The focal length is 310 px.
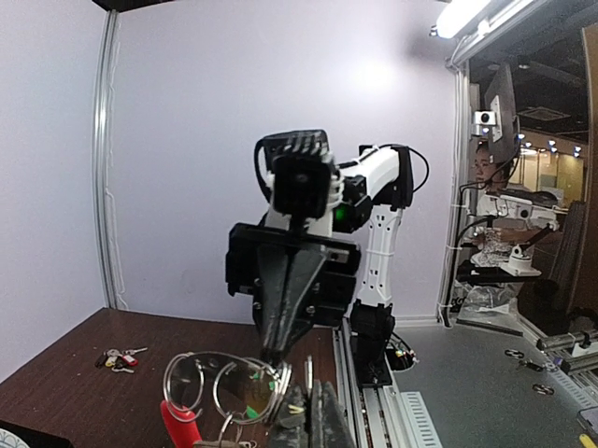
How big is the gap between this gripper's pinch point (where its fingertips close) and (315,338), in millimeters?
694

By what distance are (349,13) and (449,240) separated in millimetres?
674

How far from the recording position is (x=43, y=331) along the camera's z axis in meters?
0.561

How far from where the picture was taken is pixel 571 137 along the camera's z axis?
250.7 cm

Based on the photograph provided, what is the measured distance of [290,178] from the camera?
0.588ft

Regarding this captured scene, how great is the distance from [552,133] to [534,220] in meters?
3.049

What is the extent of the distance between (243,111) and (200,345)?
59.4cm

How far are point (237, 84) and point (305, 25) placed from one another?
0.241m

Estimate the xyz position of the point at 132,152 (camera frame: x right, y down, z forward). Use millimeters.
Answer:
(-508, -232, 792)

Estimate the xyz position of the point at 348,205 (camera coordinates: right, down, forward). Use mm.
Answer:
(43, -29, 331)

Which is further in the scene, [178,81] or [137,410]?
[178,81]

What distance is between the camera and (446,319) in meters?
0.808

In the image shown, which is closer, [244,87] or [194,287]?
[244,87]

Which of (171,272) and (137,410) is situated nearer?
(137,410)

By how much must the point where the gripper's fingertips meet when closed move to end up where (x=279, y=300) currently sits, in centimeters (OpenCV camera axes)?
(-1.7, -1.4, 8.3)

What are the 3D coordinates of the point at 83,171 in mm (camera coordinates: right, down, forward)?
(-645, -177, 734)

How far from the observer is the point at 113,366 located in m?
0.551

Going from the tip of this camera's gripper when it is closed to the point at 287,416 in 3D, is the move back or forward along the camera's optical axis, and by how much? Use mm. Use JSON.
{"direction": "back", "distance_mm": 23}

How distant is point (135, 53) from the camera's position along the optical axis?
2.403 ft

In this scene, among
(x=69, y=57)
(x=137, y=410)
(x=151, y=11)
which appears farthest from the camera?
(x=151, y=11)

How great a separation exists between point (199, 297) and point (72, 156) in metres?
0.549

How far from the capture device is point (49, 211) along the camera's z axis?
602 millimetres

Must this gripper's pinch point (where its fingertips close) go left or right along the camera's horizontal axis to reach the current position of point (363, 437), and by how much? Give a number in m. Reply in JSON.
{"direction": "right", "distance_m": 0.089}

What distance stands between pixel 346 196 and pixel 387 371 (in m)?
0.433

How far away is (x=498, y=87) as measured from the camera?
0.634 meters

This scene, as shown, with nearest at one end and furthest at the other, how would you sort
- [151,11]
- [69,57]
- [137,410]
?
[137,410], [69,57], [151,11]

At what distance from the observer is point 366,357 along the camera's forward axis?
0.617m
